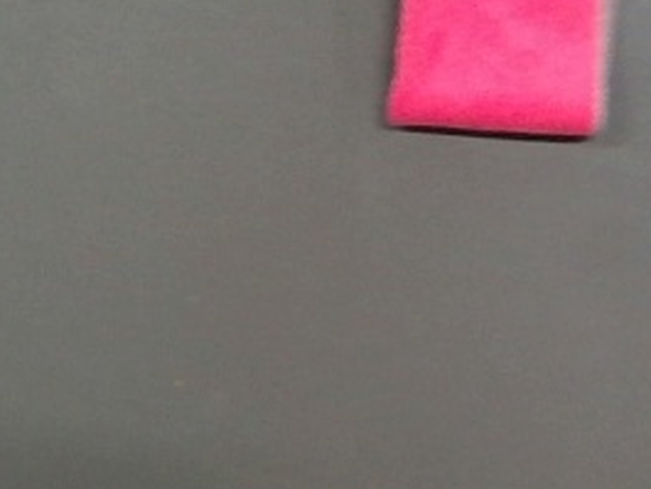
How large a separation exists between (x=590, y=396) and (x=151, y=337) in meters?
0.268

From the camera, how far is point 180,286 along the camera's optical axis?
0.582 metres

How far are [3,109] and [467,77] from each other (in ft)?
0.899

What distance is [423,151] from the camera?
55.9 cm

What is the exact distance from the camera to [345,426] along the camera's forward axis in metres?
0.575

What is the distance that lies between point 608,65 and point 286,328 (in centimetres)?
24.3

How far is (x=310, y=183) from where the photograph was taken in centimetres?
56.9

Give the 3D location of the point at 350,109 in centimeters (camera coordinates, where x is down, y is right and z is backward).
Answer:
(-7.8, 1.5, -56.3)

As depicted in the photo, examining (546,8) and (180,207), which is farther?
(180,207)

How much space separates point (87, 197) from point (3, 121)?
0.216 feet

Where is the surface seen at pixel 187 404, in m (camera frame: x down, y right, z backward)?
(0.098, -0.083, -0.586)

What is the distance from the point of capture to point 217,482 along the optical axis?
1.926 ft

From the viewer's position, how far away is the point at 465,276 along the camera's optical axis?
0.560 m

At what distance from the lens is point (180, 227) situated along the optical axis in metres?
0.580

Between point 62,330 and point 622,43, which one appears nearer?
point 622,43

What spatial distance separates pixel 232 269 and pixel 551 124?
0.205 meters

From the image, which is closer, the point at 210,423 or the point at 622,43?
the point at 622,43

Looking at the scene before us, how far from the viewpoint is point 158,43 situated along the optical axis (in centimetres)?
57.5

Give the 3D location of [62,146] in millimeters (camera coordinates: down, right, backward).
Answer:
(-57, -154, -586)

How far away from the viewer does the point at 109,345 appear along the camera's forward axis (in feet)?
1.936

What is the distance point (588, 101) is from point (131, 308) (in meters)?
0.295
